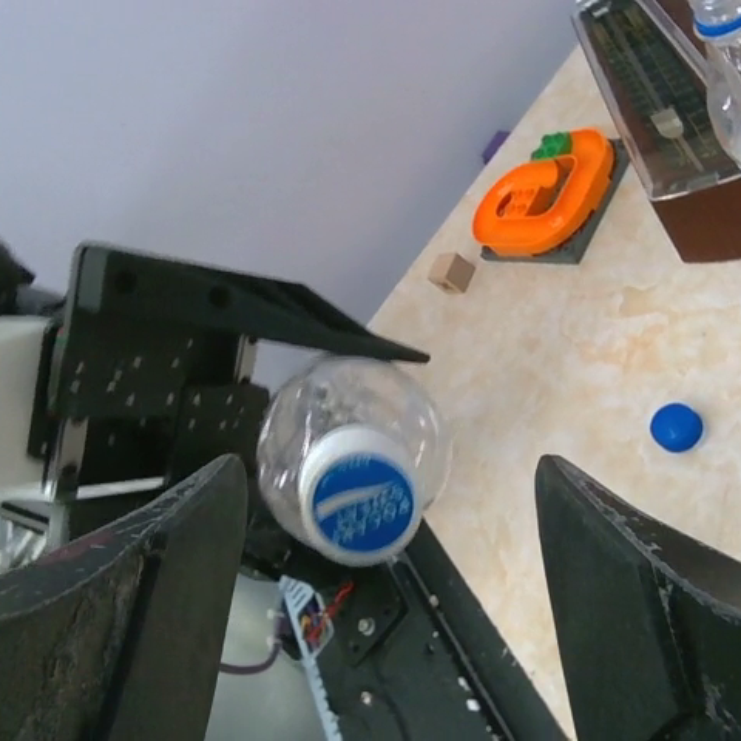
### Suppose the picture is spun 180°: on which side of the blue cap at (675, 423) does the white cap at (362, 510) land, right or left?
right

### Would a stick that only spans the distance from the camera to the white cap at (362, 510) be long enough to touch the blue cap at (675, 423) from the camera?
no

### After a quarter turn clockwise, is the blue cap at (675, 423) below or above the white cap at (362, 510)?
below

